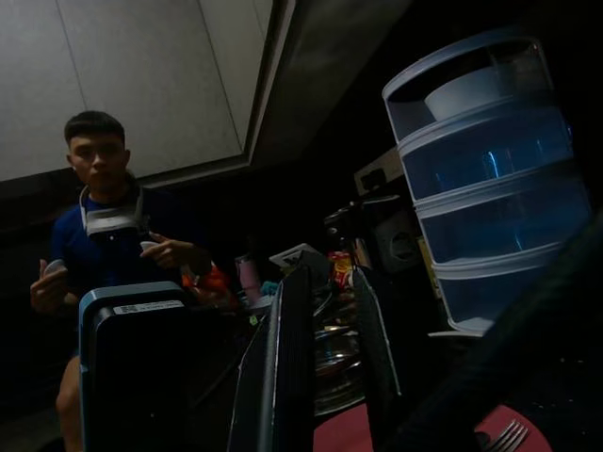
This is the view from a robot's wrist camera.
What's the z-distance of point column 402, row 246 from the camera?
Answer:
Approximately 826 millimetres.
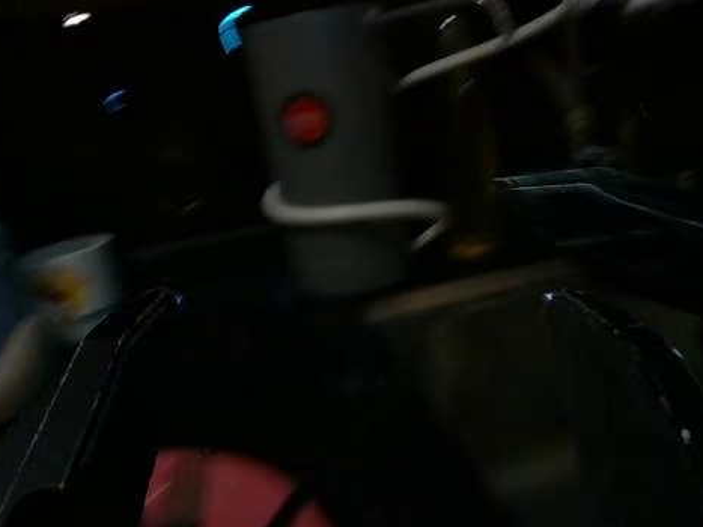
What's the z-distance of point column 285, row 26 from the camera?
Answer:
Approximately 474 millimetres.
